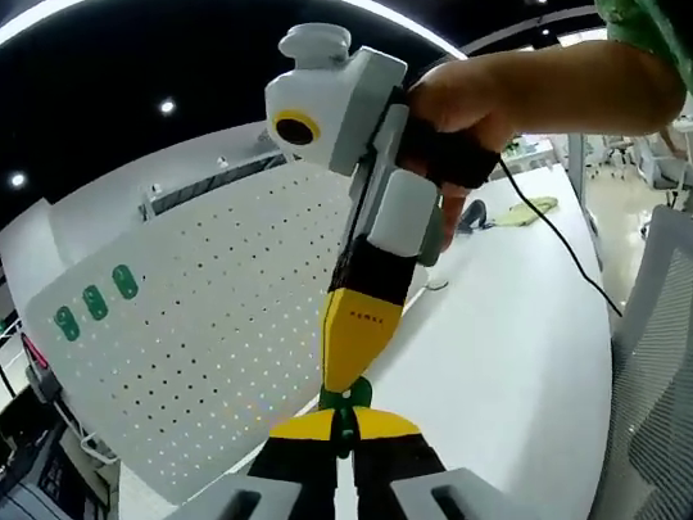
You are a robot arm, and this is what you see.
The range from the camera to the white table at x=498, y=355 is 32.0 cm.
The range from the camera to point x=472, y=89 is 12.0 cm.
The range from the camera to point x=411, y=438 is 7.3 cm.
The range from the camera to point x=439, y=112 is 12.0 cm.
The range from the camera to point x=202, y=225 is 33.5 cm.
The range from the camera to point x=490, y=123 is 13.6 cm.
